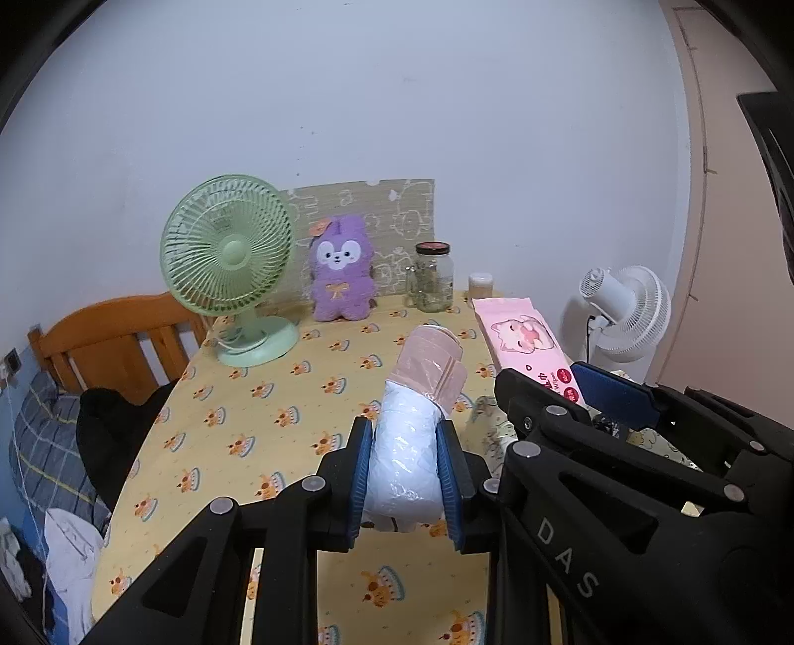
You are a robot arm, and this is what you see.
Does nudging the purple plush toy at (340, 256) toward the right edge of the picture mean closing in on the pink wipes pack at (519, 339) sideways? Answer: Yes.
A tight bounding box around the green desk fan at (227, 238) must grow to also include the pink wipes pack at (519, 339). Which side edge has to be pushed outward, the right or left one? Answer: Right.
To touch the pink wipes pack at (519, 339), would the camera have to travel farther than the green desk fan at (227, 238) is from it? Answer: No.
